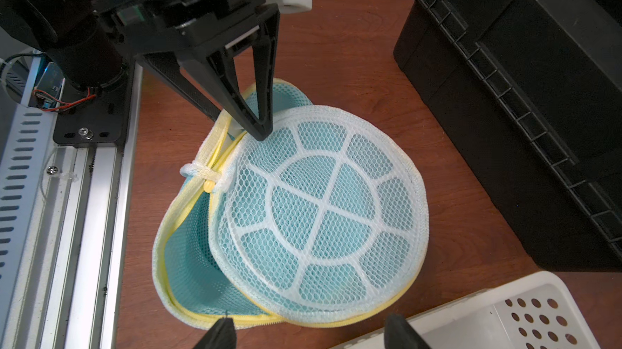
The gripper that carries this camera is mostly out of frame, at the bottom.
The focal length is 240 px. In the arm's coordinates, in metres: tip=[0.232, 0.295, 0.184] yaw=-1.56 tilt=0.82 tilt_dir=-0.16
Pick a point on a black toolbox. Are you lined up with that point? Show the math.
Black toolbox: pixel (532, 71)
Going straight down, the gripper lands at: (294, 314)
Offset right in the image ~ 0.243 m
Offset up in the image ~ 0.217 m
Image right, in the arm's axes = (cos(yaw), sin(yaw)) = (cos(-1.56), sin(-1.56)) = (0.011, -1.000)
Image up, in the arm's axes = (-sin(yaw), cos(yaw)) = (1.000, 0.011)
Move = offset right * image right + offset up * image up = 0.243 * (0.011, -1.000) + 0.217 * (1.000, 0.011) = (0.220, -0.241) m
Target = tip + move = (0.232, 0.295) + (0.220, -0.241) = (0.452, 0.054) m
Length of the move = sqrt(0.220**2 + (-0.241)**2) = 0.326 m
Lined up (within 0.02 m)? 0.326 >= 0.02, so no
